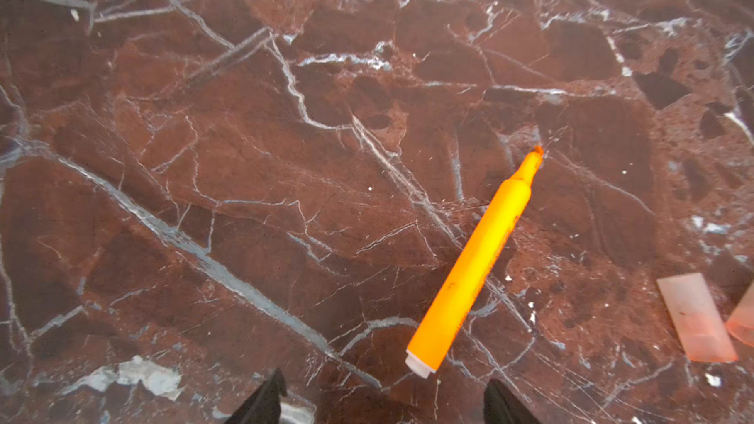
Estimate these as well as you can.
Relative to the gripper, which way, right or left in the camera view, is the short translucent pinkish cylindrical cap near (697,320)'s sideways misalignment?

right

To slide the short translucent pinkish cylindrical cap near (697,320) away from the centre of the photo, which side of it should you push on, left or right?

left

